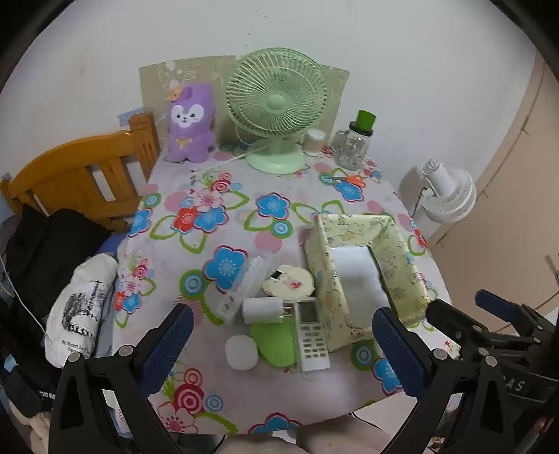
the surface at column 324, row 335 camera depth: 30.2 cm
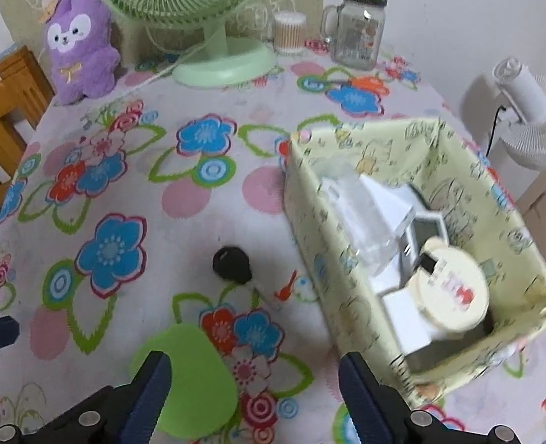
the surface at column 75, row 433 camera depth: 5.3 cm
